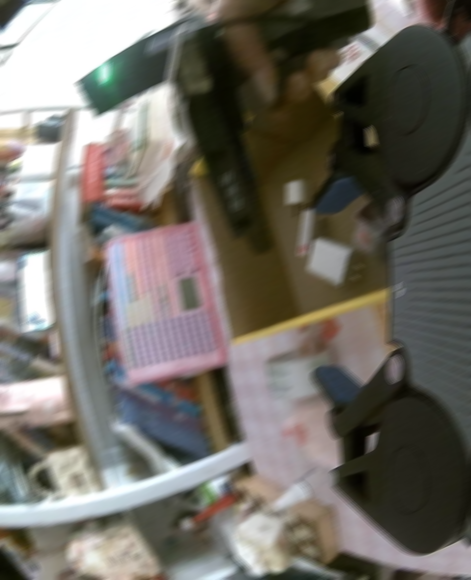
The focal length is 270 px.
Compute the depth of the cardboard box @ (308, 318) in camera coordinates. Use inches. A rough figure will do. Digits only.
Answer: 8
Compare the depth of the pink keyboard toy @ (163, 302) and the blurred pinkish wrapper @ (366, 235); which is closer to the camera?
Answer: blurred pinkish wrapper
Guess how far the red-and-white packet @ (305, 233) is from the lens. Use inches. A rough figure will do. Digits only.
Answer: 12
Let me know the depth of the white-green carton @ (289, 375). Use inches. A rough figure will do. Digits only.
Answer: 11
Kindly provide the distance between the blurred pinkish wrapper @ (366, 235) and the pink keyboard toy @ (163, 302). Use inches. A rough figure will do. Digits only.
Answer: 17
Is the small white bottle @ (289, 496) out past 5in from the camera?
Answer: Yes
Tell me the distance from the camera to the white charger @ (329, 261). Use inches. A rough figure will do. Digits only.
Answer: 11
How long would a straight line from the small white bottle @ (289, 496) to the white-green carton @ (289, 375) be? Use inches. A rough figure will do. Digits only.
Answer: 7
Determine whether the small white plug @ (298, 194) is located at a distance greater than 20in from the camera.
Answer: No
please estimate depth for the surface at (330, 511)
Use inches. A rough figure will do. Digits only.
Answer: 13
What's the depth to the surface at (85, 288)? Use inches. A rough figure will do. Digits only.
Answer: 25
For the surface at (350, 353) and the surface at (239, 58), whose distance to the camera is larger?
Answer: surface at (350, 353)
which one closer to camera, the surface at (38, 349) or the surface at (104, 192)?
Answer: surface at (38, 349)
